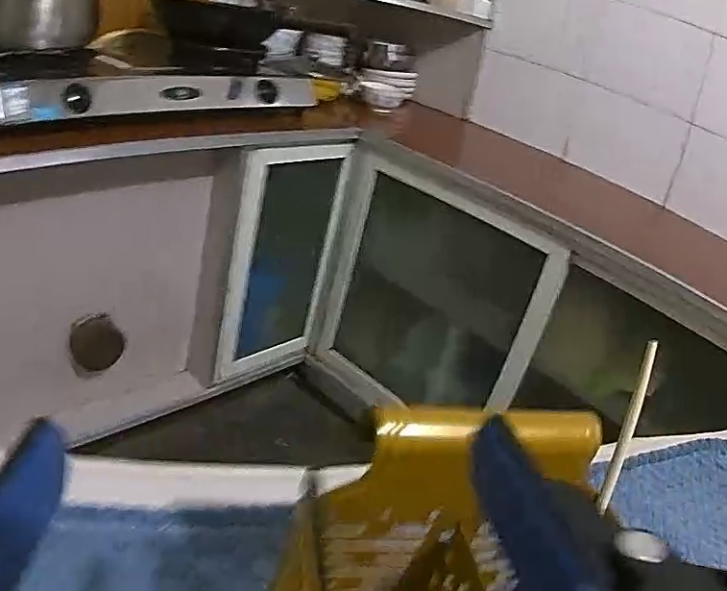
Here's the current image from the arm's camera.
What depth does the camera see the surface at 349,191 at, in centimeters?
136.4cm
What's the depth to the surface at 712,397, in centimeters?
96.1cm
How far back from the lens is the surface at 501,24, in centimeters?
159.0cm
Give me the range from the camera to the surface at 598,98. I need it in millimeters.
1474mm
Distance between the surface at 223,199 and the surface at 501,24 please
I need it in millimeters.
1016mm
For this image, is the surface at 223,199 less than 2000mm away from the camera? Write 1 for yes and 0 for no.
1
